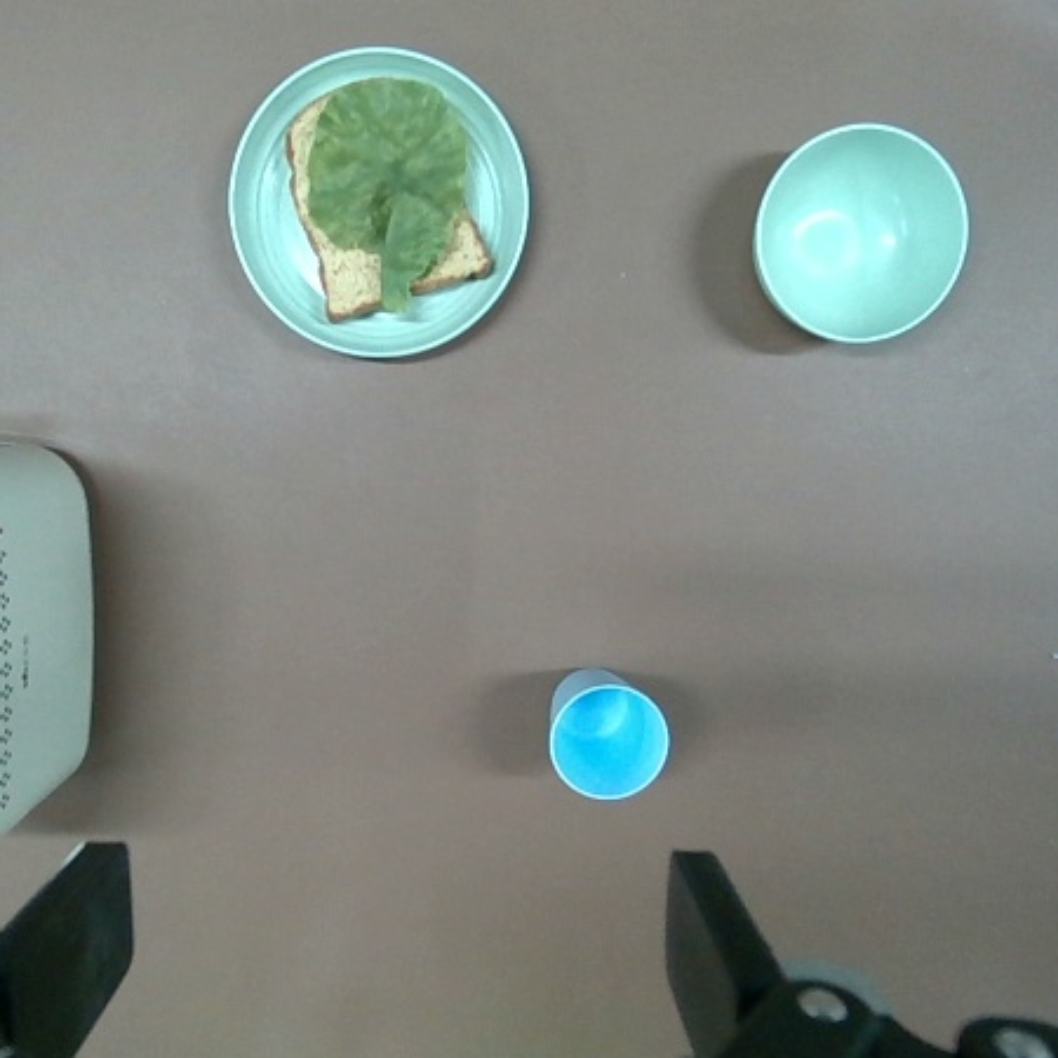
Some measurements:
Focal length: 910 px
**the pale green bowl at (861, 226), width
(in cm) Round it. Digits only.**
13

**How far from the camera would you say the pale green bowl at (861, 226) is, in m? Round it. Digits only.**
0.62

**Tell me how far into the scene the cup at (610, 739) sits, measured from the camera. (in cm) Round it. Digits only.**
64

